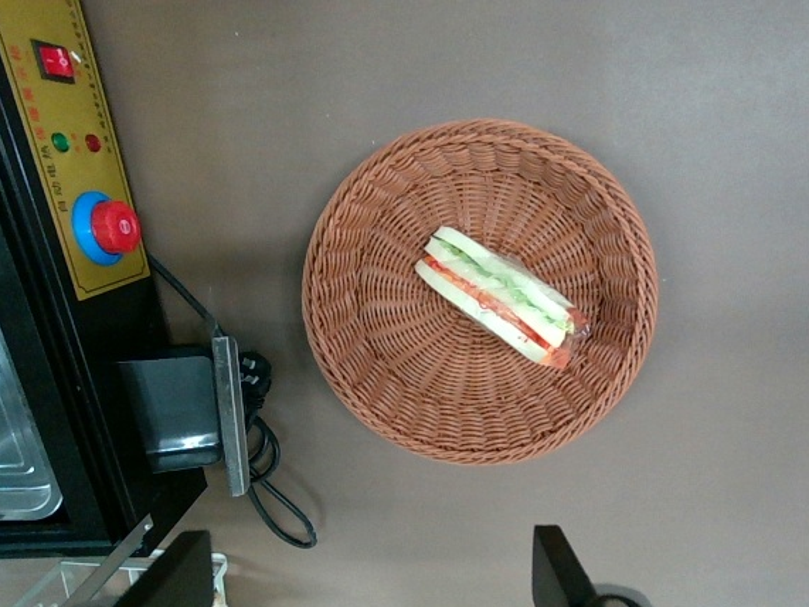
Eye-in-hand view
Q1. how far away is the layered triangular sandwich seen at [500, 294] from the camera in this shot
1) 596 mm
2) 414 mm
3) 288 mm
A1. 2

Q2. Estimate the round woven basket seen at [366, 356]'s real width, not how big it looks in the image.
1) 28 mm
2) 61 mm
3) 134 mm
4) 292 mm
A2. 4

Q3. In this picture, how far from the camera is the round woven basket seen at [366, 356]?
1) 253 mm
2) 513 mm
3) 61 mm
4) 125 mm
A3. 2

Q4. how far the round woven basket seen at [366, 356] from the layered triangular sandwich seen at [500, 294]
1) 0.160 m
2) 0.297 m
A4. 1

